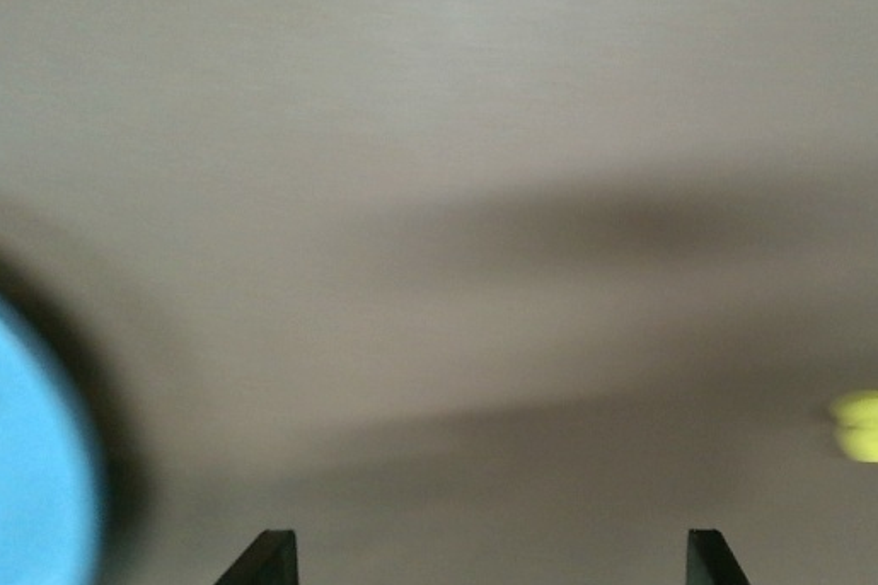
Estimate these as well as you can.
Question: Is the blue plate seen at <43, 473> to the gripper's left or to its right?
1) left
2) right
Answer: 1

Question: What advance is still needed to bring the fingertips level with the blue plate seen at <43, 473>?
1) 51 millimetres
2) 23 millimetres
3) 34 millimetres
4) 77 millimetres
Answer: 4

